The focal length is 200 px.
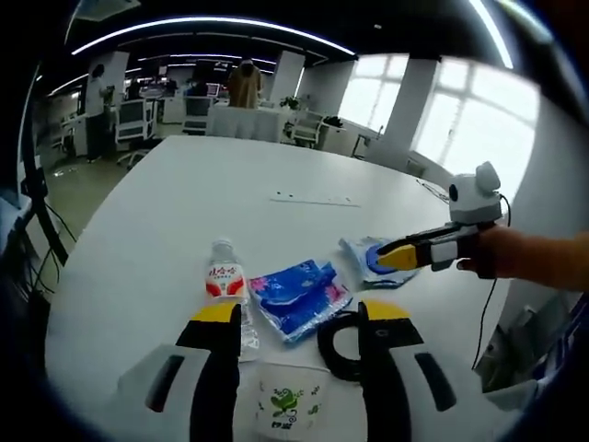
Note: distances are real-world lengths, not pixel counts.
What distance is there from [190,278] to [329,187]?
530 mm

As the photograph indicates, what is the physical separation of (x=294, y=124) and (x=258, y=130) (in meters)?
2.302

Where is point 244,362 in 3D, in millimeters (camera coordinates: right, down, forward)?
(-65, 165, 173)

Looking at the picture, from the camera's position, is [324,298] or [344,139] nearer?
[324,298]

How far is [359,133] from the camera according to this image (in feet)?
11.384

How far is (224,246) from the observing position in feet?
0.867

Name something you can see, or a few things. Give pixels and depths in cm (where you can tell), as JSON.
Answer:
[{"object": "crinkly blue packet", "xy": [299, 296], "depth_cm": 24.2}, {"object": "paper cup", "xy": [287, 402]}, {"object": "worktop", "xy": [184, 212], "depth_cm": 35.7}]

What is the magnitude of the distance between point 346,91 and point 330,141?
187.5 centimetres

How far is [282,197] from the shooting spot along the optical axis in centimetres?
51.1

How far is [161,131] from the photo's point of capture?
303.9 cm

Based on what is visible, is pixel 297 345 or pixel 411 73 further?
pixel 411 73

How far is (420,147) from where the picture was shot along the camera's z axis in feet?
7.693

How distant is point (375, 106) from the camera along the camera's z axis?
3.118 m

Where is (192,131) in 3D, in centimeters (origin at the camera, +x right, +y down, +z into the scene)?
(-150.7, -123.6, 222.3)

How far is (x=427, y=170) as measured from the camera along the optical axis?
2230 mm

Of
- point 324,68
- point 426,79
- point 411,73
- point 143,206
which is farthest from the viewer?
point 324,68

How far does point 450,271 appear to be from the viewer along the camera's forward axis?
16.96 inches

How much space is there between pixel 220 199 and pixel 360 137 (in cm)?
305.7
